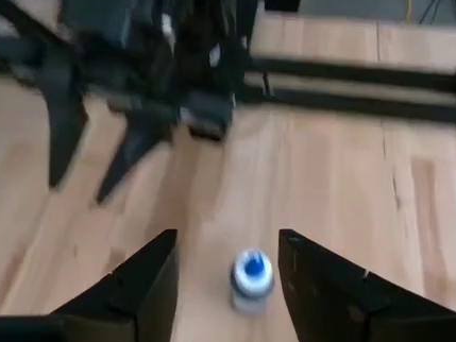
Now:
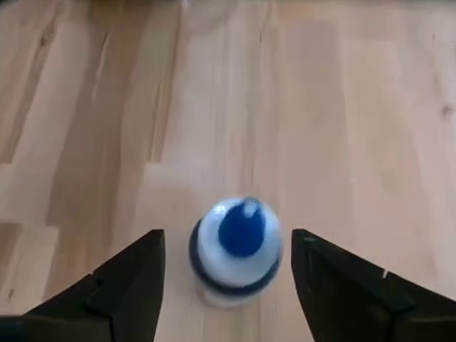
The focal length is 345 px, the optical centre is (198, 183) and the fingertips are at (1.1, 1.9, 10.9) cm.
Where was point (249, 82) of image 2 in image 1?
[270, 173]
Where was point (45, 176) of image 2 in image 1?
[142, 225]
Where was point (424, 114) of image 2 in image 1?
[384, 203]
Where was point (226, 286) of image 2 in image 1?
[246, 291]
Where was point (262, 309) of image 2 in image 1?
[266, 316]
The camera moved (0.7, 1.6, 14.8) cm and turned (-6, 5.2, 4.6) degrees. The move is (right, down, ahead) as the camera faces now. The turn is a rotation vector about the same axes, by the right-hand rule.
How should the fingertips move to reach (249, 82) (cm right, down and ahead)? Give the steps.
Match in image 1: (270, 173)
Lens distortion: small
Without the rotation = (270, 173) rotated by (6, -5.2, -4.6) degrees = (236, 133)
Parallax in y = 133 − 82 = 51 px
Pixels from centre = 133 − 183 = -50 px
Depth = (focal length × move down − pixels from centre × move ahead) / parallax = (345 × 1.6 − (-50) × 14.8) / 51 = (552 − (-740)) / 51 = 1292 / 51 = 25.3 cm
Right of the camera = (x − centre x) × depth / focal length = (249 − 198) × 25.3 / 345 = 3.7 cm
Down from the camera = (y − centre y) × depth / focal length = (82 − 183) × 25.3 / 345 = -7.4 cm
Offset = (right, down, depth) − fingertips = (3.7, -7.4, 25.3) − (1.1, 1.9, 10.9) = (2.6, -9.3, 14.4) cm
Between the fingers? no
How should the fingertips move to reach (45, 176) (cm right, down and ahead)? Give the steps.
Match in image 1: (142, 225)
Lens distortion: small
Without the rotation = (142, 225) rotated by (6, -5.2, -4.6) degrees = (112, 195)
Parallax in x = 112 − 45 = 67 px
Pixels from centre = 112 − 198 = -86 px
Depth = (focal length × move right − pixels from centre × move ahead) / parallax = (345 × 0.7 − (-86) × 14.8) / 67 = (241.5 − (-1272.8)) / 67 = 1514.3 / 67 = 22.6 cm
Right of the camera = (x − centre x) × depth / focal length = (45 − 198) × 22.6 / 345 = -10.0 cm
Down from the camera = (y − centre y) × depth / focal length = (176 − 183) × 22.6 / 345 = -0.5 cm
Offset = (right, down, depth) − fingertips = (-10.0, -0.5, 22.6) − (1.1, 1.9, 10.9) = (-11.1, -2.4, 11.7) cm
Between the fingers? no
